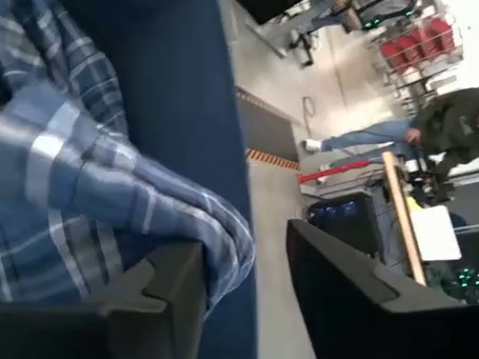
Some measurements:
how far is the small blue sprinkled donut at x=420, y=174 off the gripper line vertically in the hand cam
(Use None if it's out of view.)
None
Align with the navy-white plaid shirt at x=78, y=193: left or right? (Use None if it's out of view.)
Left.
